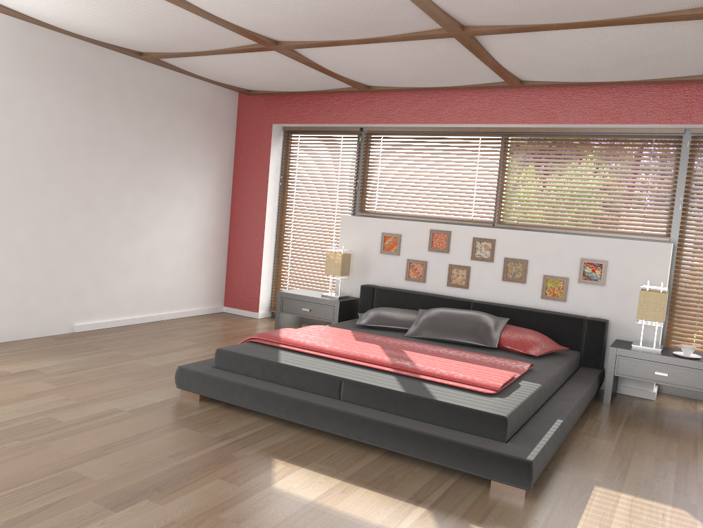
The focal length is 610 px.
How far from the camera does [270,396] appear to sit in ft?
11.2

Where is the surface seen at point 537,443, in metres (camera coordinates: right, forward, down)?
(0.89, 2.93, 0.86)

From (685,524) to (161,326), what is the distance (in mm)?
4585

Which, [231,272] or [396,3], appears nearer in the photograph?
[396,3]

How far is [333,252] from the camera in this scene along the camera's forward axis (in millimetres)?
5864

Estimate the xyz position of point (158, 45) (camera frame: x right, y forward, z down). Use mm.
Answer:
(-1444, 4549, -1629)

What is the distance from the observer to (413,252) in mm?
5618

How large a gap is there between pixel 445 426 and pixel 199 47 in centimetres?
327

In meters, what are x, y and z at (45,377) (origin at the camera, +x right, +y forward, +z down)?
(-1.97, 3.91, 0.73)

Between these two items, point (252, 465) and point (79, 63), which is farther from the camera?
point (79, 63)

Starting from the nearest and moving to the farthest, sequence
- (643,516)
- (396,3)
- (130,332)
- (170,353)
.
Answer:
(643,516)
(396,3)
(170,353)
(130,332)

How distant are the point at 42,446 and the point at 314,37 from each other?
9.55 feet

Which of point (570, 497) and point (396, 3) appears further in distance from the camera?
point (396, 3)

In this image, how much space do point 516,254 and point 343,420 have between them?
261 centimetres

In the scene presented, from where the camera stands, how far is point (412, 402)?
3143 mm

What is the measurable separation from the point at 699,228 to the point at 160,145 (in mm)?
4748

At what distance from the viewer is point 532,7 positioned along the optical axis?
10.2 feet

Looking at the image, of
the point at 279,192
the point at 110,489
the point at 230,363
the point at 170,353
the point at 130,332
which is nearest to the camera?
the point at 110,489

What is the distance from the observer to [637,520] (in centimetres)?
263

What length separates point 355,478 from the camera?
2804 mm

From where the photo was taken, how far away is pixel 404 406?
3.16 metres

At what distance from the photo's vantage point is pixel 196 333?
564cm

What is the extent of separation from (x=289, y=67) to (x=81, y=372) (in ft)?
9.19
